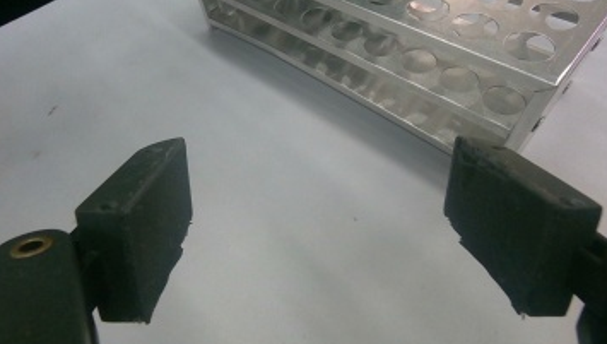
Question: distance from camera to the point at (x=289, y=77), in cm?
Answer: 26 centimeters.

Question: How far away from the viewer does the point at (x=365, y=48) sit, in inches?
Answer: 8 inches.

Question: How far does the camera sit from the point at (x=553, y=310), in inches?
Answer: 3 inches.

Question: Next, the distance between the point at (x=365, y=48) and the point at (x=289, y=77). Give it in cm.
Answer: 7 centimeters.

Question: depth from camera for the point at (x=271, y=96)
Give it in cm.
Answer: 25 centimeters.

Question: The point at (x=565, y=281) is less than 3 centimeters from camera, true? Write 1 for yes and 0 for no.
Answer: 0

